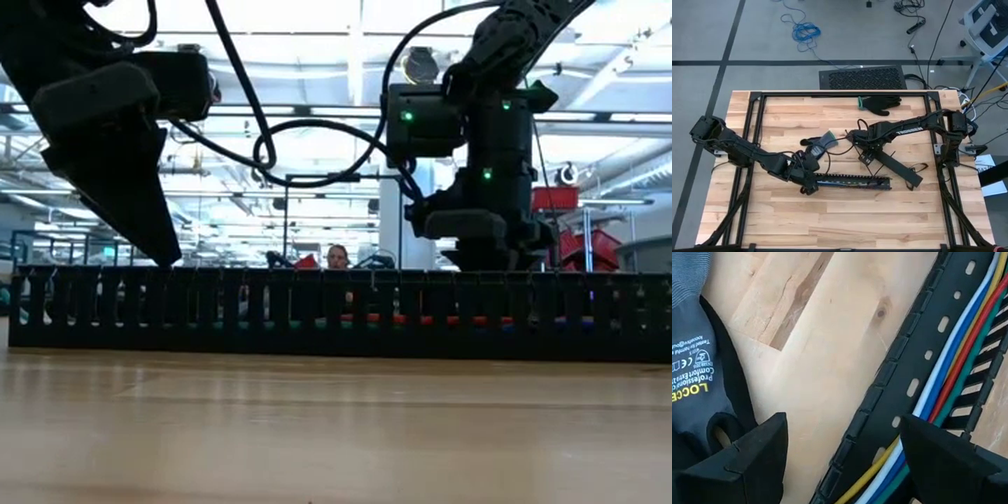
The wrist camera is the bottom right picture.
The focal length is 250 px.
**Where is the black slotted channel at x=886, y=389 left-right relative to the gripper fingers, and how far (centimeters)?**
right: 2.9

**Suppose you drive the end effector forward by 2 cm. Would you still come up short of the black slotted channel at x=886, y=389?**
Yes.

